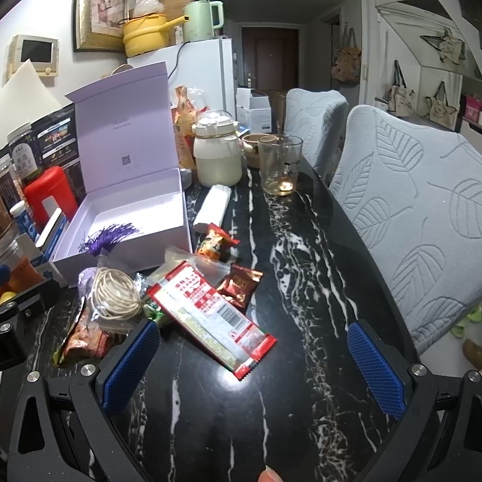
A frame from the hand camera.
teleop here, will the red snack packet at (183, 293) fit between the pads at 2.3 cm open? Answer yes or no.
No
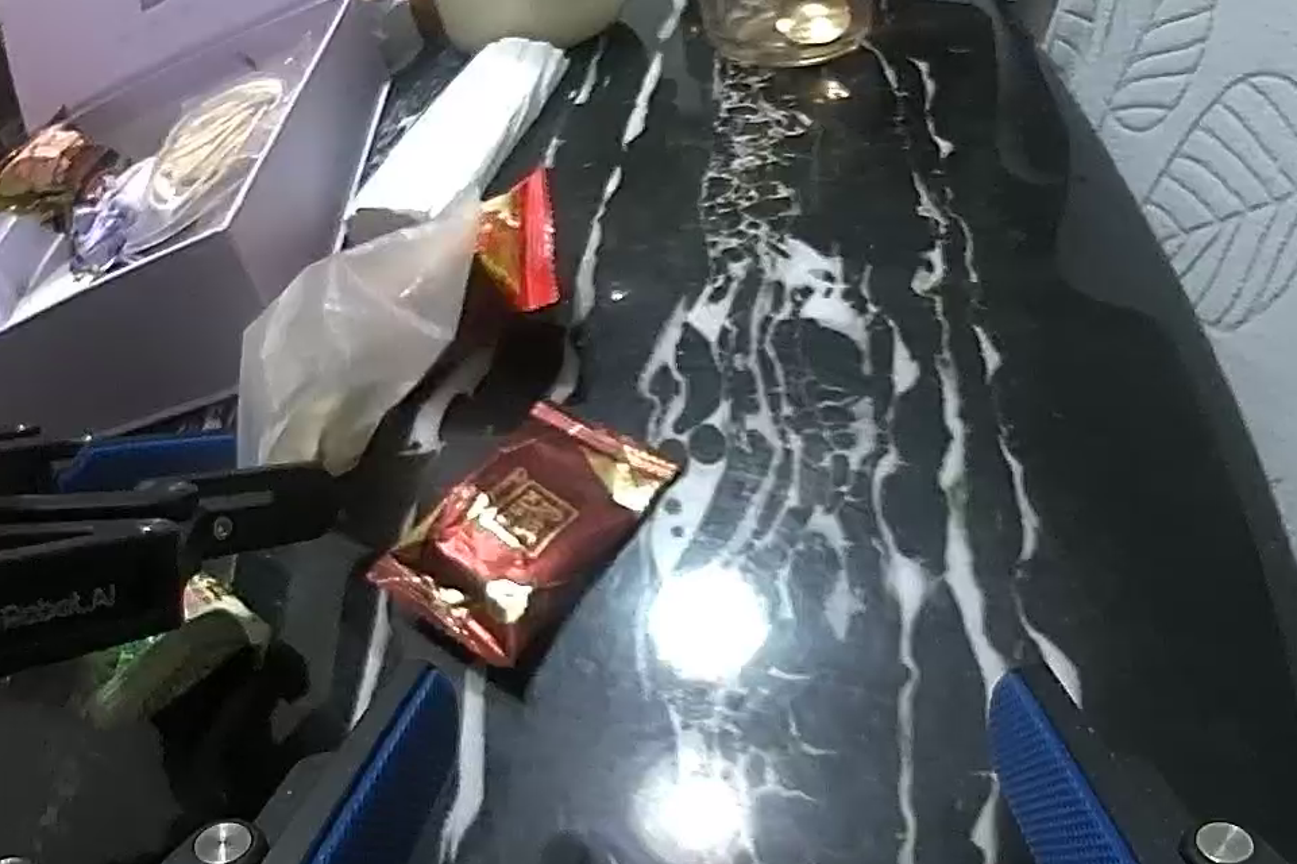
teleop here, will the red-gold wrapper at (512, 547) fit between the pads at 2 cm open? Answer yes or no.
No
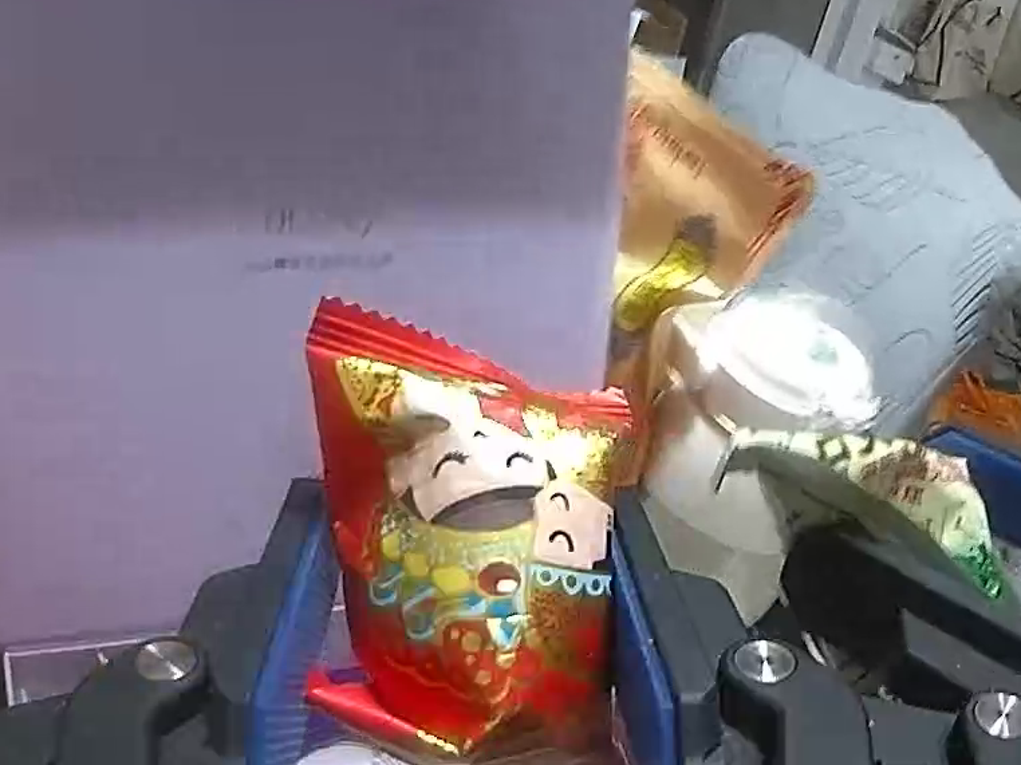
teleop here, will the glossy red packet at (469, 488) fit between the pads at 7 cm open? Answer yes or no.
Yes
